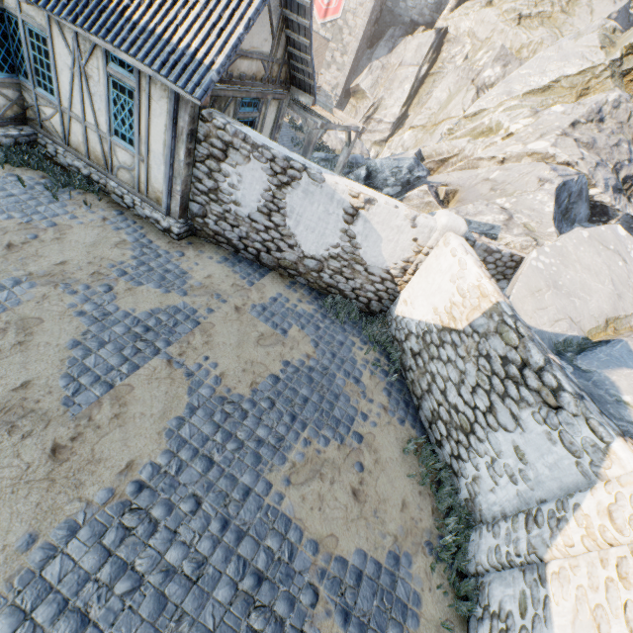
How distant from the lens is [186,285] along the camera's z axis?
7.22 meters

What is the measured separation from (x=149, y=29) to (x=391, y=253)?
649cm

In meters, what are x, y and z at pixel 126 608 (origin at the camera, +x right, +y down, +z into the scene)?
(-2.12, 3.26, 3.53)

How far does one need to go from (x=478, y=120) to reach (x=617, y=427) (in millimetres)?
24029

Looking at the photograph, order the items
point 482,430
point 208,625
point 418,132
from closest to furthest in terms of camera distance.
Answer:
point 208,625 < point 482,430 < point 418,132

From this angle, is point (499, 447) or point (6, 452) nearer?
point (6, 452)

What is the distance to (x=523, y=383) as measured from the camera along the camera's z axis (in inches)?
202

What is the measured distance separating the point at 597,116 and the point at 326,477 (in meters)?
18.1

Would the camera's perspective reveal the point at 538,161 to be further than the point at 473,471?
Yes

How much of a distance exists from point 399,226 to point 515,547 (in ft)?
20.2

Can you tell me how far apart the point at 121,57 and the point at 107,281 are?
168 inches

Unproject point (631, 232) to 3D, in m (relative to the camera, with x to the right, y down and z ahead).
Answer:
(15.01, -3.98, 15.08)

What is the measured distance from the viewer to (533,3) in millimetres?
25172

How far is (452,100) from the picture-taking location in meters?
24.5

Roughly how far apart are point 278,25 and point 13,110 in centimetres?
708

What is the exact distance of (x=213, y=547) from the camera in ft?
13.7

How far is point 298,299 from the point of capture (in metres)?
8.37

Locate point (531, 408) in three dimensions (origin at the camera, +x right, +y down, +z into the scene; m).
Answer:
(3.37, 1.45, 4.96)

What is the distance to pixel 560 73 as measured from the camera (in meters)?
19.1

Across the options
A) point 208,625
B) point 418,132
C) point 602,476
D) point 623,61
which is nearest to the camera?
point 208,625

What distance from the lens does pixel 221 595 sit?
3887 millimetres

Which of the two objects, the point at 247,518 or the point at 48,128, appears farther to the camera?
the point at 48,128

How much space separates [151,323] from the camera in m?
6.18
